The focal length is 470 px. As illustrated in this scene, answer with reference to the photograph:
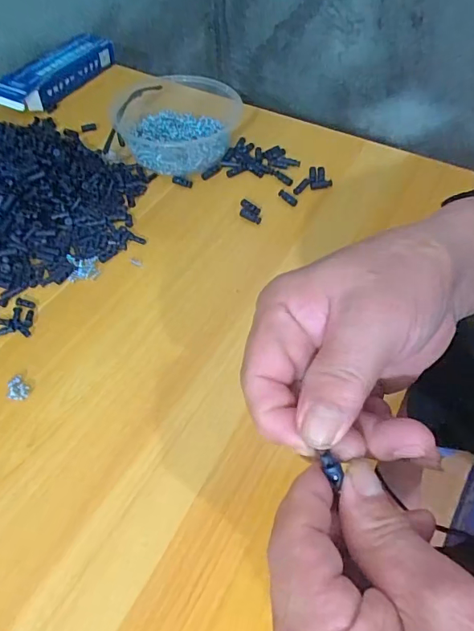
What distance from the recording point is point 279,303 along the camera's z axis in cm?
20.9

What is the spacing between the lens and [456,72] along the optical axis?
31.68 inches

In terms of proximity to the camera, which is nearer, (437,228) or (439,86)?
(437,228)

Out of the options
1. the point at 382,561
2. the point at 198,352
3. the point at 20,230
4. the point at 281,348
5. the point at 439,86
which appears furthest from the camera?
the point at 439,86

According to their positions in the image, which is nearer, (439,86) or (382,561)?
(382,561)

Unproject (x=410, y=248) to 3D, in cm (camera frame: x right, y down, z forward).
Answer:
(7.5, -2.9, 20.5)

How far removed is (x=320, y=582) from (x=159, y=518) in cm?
17.8

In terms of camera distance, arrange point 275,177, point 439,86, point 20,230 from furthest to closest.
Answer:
point 439,86 > point 275,177 > point 20,230

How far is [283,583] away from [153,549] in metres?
0.16

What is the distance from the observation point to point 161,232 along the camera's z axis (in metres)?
0.46

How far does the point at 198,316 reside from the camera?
40.4 cm

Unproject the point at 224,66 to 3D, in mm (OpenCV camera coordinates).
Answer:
(-25, -499, 930)

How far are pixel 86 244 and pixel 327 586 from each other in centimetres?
37.2

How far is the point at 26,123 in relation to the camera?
22.25 inches

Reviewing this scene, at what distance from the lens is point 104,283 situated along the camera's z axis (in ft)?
1.38

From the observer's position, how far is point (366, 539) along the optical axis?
171mm

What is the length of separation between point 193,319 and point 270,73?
0.71m

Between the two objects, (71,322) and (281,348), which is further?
(71,322)

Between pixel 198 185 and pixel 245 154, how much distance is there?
0.238ft

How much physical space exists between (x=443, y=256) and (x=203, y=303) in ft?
0.78

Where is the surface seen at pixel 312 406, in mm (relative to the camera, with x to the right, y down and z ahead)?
(30, 37, 191)

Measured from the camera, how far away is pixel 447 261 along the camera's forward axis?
205 millimetres

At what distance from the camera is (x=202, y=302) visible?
16.20 inches
